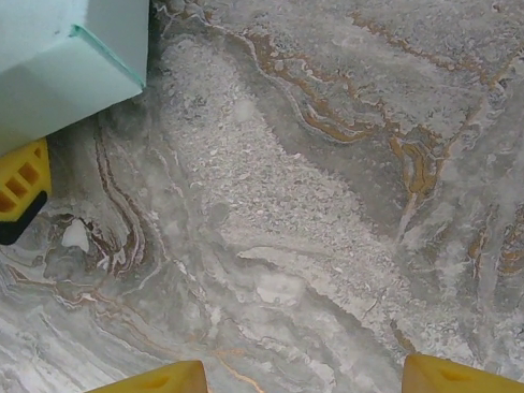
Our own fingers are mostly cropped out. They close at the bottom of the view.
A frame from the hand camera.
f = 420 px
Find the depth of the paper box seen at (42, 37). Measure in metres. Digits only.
0.178
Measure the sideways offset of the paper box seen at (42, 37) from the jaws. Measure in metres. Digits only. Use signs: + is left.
0.111
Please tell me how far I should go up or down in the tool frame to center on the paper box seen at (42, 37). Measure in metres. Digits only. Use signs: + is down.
-0.067
